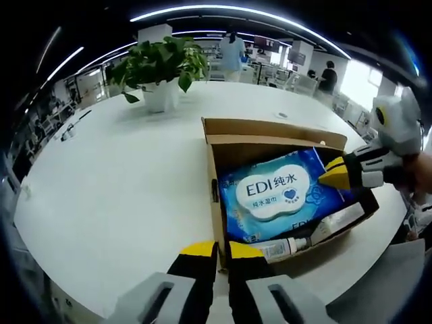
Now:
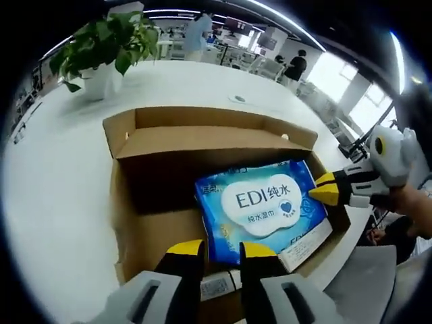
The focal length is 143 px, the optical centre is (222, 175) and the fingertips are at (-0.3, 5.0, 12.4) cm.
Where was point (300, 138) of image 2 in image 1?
[333, 141]
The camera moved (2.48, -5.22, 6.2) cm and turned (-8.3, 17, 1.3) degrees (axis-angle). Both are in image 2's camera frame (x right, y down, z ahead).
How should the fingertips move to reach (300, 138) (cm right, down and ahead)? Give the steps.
In image 1: (333, 141)
Lens distortion: too large to triangulate
Depth ≈ 24.6 cm
Right of the camera ≈ 15.5 cm
Down from the camera ≈ -7.6 cm
Offset = (right, down, depth) − fingertips = (15.5, -7.6, 24.6) − (-0.3, 5.0, 12.4) = (15.8, -12.6, 12.2) cm
Between the fingers? no
